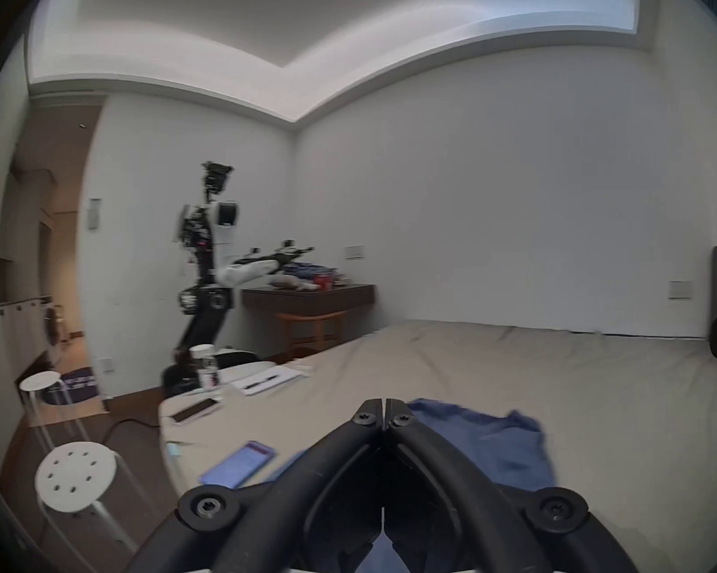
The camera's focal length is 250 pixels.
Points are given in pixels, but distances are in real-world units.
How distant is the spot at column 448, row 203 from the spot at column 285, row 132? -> ~1879 mm
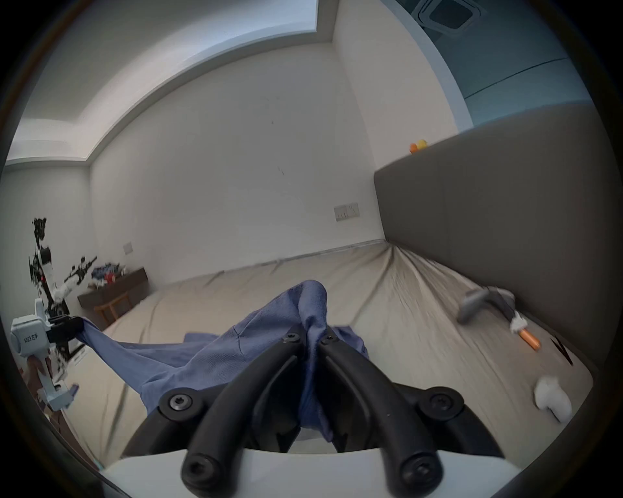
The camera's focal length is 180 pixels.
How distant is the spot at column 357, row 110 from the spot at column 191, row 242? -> ~1694 mm
